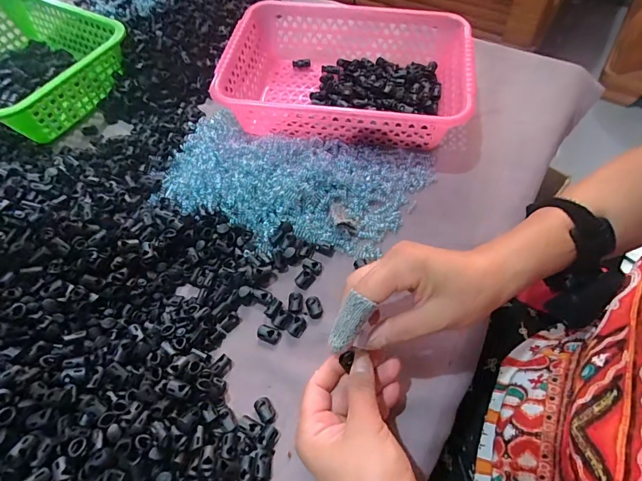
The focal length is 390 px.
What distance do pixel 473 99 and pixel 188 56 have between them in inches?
16.25

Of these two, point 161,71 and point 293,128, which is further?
point 161,71

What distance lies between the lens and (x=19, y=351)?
1.107ft

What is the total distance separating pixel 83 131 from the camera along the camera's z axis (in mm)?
571

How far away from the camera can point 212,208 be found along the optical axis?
0.44 meters

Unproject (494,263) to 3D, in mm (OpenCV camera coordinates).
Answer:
(130, 17, 286)

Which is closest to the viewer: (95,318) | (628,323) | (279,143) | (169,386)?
(628,323)

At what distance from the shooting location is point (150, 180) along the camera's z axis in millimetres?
488

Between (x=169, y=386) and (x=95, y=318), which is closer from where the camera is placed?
(x=169, y=386)

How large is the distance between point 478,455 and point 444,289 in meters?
0.21

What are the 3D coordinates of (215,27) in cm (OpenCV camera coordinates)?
(-17.0, -34.4, 62.5)

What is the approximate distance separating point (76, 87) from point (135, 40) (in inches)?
4.63

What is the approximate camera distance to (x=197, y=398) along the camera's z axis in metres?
0.34

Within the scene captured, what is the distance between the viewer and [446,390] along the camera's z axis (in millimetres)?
341

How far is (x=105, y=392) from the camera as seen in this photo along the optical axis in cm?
34.0

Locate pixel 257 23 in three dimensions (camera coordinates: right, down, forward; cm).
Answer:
(-9.0, -31.2, 55.6)

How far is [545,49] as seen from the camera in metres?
1.59

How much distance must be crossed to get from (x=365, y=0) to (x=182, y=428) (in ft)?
5.22

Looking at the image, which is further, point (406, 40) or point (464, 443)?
point (406, 40)

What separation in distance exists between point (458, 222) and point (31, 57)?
28.27 inches

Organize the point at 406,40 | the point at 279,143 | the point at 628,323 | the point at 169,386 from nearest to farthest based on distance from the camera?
1. the point at 628,323
2. the point at 169,386
3. the point at 279,143
4. the point at 406,40

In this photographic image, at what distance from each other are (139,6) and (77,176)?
352 millimetres

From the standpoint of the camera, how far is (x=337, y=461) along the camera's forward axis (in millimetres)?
254
